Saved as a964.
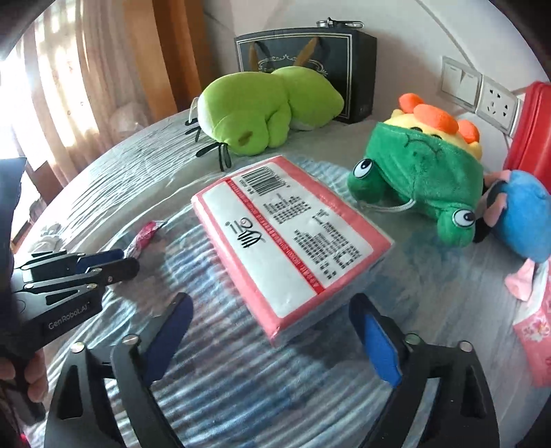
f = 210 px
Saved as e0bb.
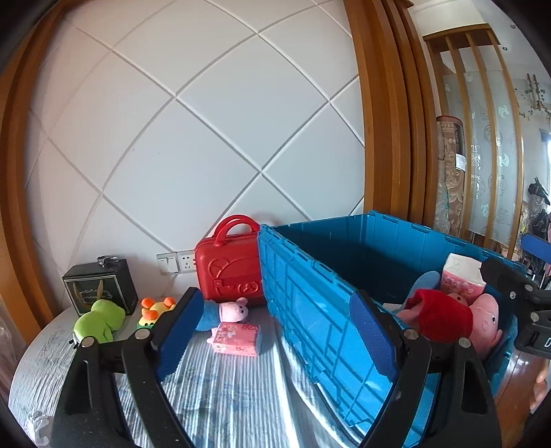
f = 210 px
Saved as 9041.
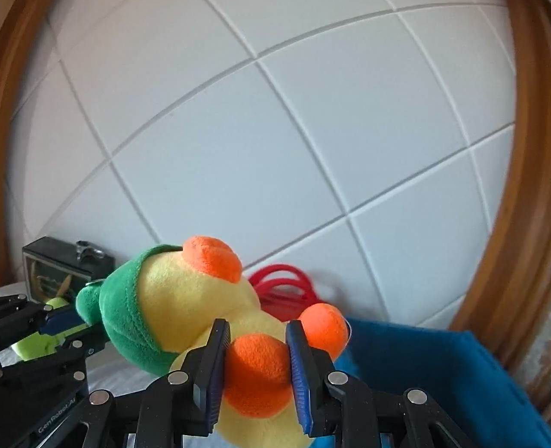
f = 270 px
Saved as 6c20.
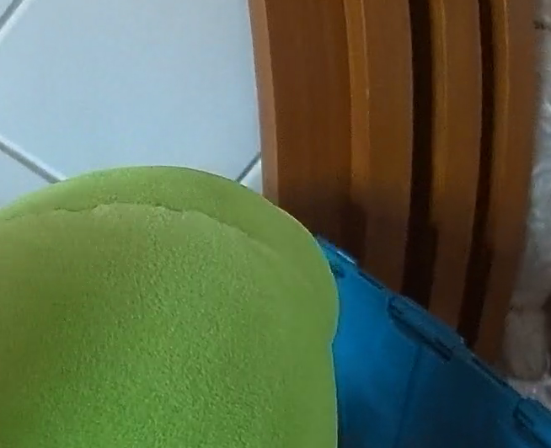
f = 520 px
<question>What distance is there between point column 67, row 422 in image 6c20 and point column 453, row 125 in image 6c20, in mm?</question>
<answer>About 791 millimetres.</answer>
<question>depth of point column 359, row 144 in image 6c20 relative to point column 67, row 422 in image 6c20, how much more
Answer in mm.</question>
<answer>Roughly 674 millimetres farther from the camera.</answer>
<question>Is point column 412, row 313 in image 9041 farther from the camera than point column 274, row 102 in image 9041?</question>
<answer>Yep</answer>
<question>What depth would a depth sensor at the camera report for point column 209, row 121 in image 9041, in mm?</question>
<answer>About 565 millimetres from the camera.</answer>
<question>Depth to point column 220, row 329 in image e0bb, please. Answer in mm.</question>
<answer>Roughly 522 millimetres from the viewpoint.</answer>
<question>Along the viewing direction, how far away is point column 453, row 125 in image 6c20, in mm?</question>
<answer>771 millimetres from the camera.</answer>
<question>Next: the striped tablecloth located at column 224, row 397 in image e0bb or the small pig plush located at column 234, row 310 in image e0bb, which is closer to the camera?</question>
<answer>The striped tablecloth is closer to the camera.</answer>
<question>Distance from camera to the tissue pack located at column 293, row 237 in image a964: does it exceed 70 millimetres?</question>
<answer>Yep</answer>
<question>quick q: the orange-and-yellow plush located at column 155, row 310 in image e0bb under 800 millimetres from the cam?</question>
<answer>Yep</answer>
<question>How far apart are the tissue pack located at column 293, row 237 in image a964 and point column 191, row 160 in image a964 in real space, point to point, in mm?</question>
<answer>Around 233 millimetres.</answer>
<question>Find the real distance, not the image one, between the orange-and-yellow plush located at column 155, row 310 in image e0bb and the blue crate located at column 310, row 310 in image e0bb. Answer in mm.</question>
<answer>Roughly 452 millimetres in a straight line.</answer>
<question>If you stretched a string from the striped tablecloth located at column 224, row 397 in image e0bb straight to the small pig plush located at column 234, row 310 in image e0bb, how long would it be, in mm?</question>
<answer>It's about 243 millimetres.</answer>
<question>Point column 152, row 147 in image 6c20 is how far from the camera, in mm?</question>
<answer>Roughly 758 millimetres.</answer>
